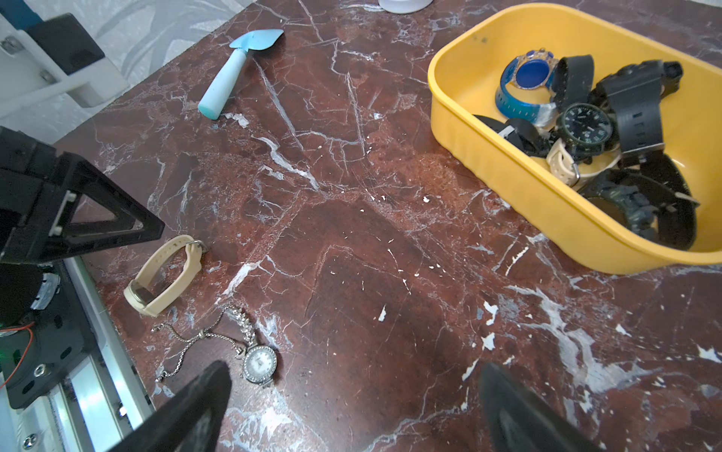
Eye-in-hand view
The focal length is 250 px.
Compute the lateral displacement of the dark-faced black watch at 630,91 from the center of the fingertips. Give it in cm.
Right by 21 centimeters
Question for the scene: gripper goes 23 centimeters ahead in its facing direction — is the dark-faced black watch at 630,91 still beyond it?
No
would 30 centimeters of forward travel leave the gripper short of the blue watch at 530,69
No
Can you see if the black round-faced watch at 583,121 is left of the fingertips?
No
how much do i slide the jaws over and up or down so they're lined up on the blue watch at 530,69
Give it in cm.
Right by 19 centimeters, then up by 11 centimeters
Tell me the along-axis distance from the gripper's tips to the black round-faced watch at 583,121. Give it in cm.
Roughly 17 centimeters
Using the camera on my hand, how far up or down is the black round-faced watch at 583,121 from where I point (cm)?
Up by 7 centimeters
